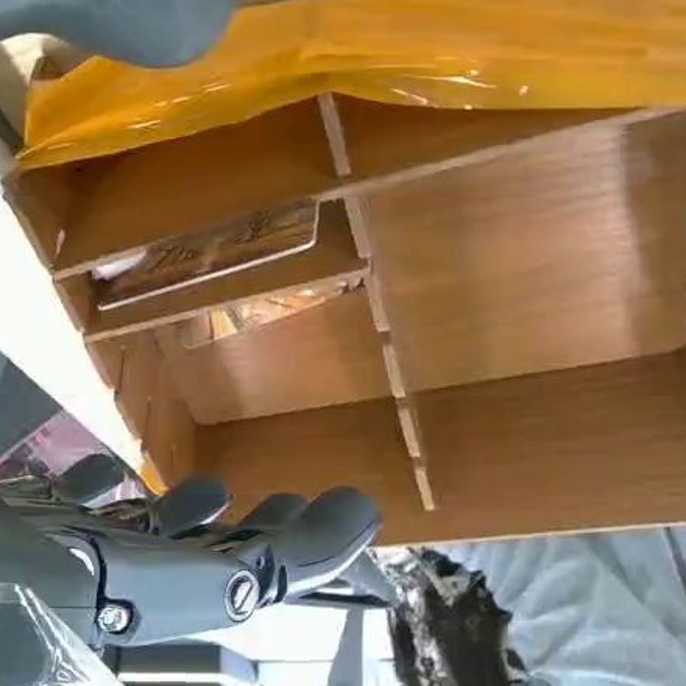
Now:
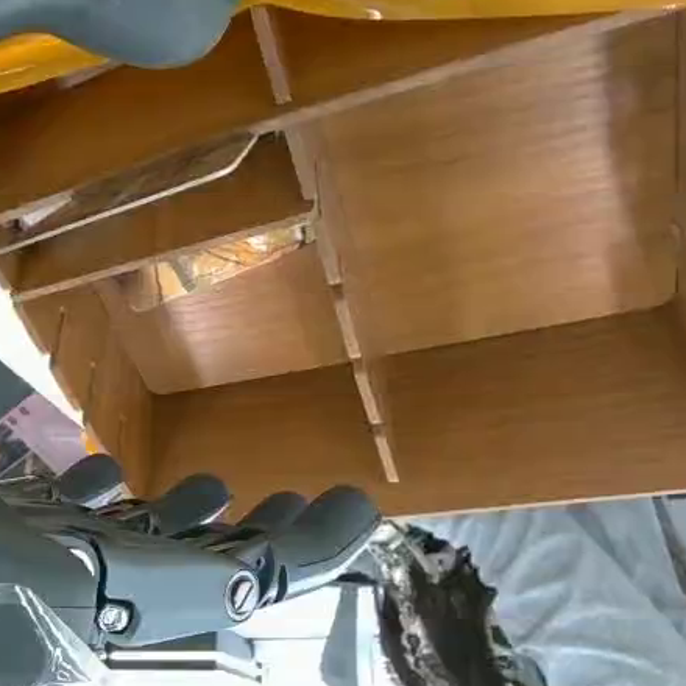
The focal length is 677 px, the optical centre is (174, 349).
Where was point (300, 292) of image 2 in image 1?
[340, 333]
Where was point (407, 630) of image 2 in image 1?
[421, 653]
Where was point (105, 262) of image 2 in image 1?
[174, 308]
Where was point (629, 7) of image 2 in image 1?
[652, 103]
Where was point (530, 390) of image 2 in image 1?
[556, 426]
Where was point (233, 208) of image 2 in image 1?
[291, 262]
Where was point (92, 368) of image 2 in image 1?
[149, 401]
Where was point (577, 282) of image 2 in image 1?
[599, 328]
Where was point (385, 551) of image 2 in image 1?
[401, 573]
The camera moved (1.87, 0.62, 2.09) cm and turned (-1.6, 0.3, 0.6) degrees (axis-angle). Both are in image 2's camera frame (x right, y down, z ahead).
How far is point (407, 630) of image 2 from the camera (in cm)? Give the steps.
In image 1: (421, 653)
Lens distortion: small
Without the rotation = (421, 653) rotated by (1.6, -0.3, -0.6) degrees = (417, 627)
Disparity in x = 417 − 407 = 10 px
Pixels from centre = 417 − 174 = 243 px
Depth = (focal length × move right − pixels from centre × move ahead) / disparity = (677 × 1.87 − 243 × 2.09) / 10 = (1265.99 − 507.87) / 10 = 758.12 / 10 = 75.8 cm
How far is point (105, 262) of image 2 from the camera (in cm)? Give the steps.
In image 1: (174, 308)
Lens distortion: small
Without the rotation = (174, 308) rotated by (1.6, -0.3, -0.6) degrees = (170, 289)
Disparity in x = 170 − 105 = 65 px
Pixels from centre = 170 − 174 = -4 px
Depth = (focal length × move right − pixels from centre × move ahead) / disparity = (677 × 1.87 − (-4) × 2.09) / 65 = (1265.99 − (-8.36)) / 65 = 1274.35 / 65 = 19.6 cm
